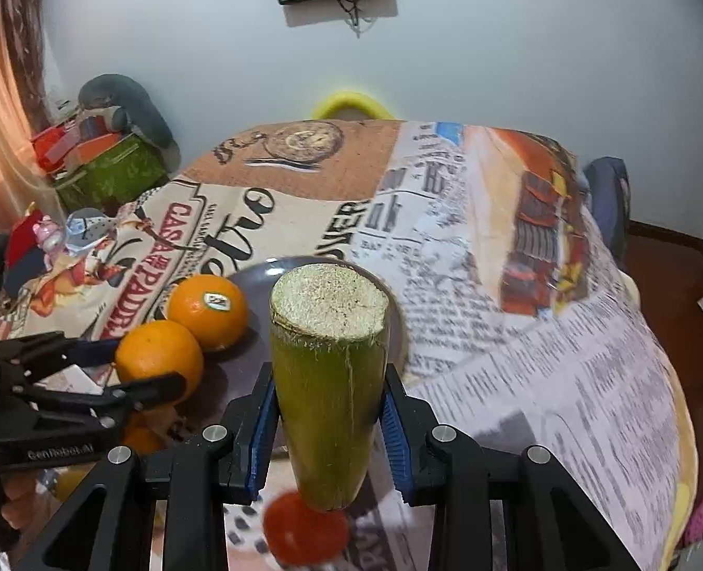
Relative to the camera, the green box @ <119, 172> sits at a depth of 44 inches.
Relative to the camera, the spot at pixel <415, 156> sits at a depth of 17 inches.
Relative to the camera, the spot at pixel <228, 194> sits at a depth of 17 inches.
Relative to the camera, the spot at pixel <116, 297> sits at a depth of 12 inches.
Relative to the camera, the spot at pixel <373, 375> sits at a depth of 4 inches.
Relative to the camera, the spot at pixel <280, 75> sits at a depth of 42 inches.
